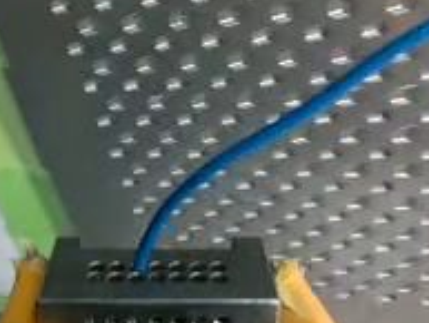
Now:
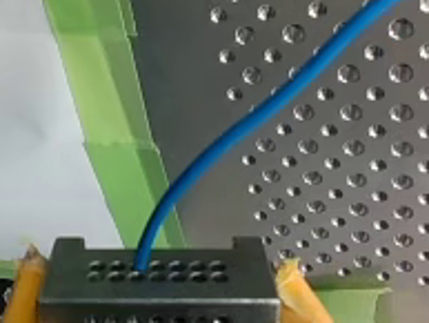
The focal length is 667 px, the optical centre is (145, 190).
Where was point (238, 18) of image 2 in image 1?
[95, 52]
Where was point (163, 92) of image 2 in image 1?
[39, 120]
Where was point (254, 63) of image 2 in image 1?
[117, 92]
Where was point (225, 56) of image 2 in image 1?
[90, 87]
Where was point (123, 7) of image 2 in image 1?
out of view
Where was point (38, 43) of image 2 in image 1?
out of view
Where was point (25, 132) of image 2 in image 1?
out of view
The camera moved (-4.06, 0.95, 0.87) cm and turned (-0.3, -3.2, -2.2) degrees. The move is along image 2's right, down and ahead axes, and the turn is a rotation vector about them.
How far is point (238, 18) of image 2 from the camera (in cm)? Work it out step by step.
Same point in image 1: (95, 52)
Lens distortion: small
Without the rotation = (95, 52) rotated by (0.3, 3.2, 2.2) degrees = (138, 48)
Parallax in x = 138 - 238 = -100 px
Pixels from centre = 138 - 145 = -7 px
Depth = (focal length · move right - pixels from centre · move ahead) / parallax = (667 · (-4.06) - (-7) · 0.87) / (-100) = (-2708.02 - (-6.09)) / (-100) = -2701.93 / (-100) = 27.0 cm
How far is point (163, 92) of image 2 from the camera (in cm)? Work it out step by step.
Same point in image 1: (39, 120)
Lens distortion: small
Without the rotation = (39, 120) rotated by (0.3, 3.2, 2.2) degrees = (80, 114)
Parallax in x = 80 - 163 = -83 px
Pixels from centre = 80 - 145 = -65 px
Depth = (focal length · move right - pixels from centre · move ahead) / parallax = (667 · (-4.06) - (-65) · 0.87) / (-83) = (-2708.02 - (-56.55)) / (-83) = -2651.47 / (-83) = 31.9 cm
